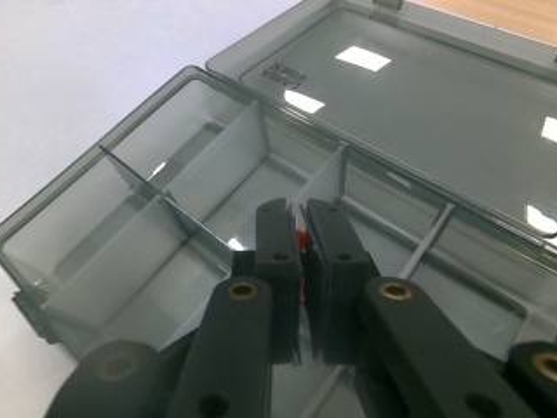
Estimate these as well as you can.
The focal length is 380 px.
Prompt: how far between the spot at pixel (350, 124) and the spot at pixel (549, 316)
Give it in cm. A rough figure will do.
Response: 13cm.

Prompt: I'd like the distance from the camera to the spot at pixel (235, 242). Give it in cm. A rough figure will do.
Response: 19cm.

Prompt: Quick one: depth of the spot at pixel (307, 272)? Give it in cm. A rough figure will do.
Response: 9cm.

